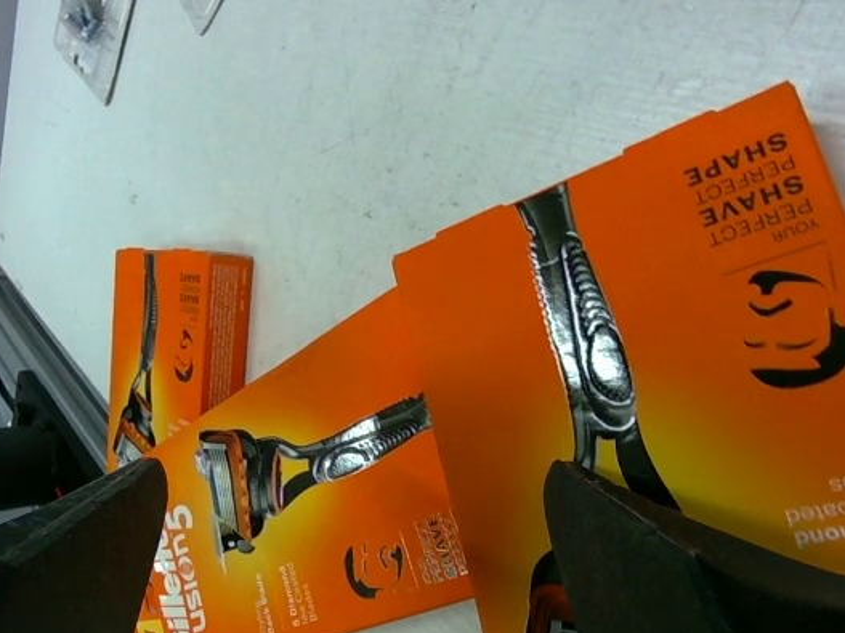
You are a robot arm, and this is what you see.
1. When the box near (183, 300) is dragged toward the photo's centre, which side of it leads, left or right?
right
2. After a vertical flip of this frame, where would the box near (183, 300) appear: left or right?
left
